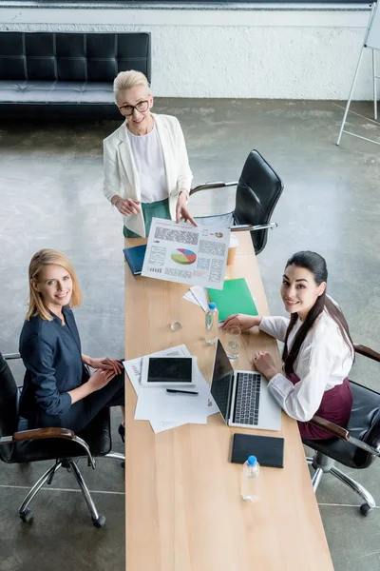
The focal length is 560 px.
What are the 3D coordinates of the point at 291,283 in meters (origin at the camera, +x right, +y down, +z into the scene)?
(0.43, -0.01, 2.42)

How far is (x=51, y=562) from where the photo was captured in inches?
107

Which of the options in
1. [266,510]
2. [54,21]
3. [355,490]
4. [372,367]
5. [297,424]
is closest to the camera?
[266,510]

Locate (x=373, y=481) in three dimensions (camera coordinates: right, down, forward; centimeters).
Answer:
(100, 106, 306)

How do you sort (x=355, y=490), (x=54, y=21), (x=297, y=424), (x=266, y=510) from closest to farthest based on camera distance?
1. (x=266, y=510)
2. (x=297, y=424)
3. (x=355, y=490)
4. (x=54, y=21)

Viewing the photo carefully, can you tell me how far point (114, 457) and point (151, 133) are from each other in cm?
179

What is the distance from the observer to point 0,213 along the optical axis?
16.5 feet

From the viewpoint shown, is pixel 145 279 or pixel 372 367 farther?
pixel 372 367

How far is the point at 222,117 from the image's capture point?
6.56 meters

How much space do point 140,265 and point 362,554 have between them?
72.4 inches

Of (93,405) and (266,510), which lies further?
(93,405)

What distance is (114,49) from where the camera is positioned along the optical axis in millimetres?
6207

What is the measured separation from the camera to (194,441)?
226cm

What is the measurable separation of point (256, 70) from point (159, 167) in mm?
4059

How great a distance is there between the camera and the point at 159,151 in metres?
3.22

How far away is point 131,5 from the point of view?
250 inches

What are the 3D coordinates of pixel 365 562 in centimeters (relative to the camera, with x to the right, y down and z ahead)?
(85, 134, 272)

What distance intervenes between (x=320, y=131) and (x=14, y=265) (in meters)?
3.70

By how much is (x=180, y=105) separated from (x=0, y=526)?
17.3 ft

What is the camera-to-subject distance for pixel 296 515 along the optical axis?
2.03 m

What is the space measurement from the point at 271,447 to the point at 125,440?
58cm

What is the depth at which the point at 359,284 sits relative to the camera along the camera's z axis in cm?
433

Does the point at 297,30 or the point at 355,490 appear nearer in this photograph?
the point at 355,490
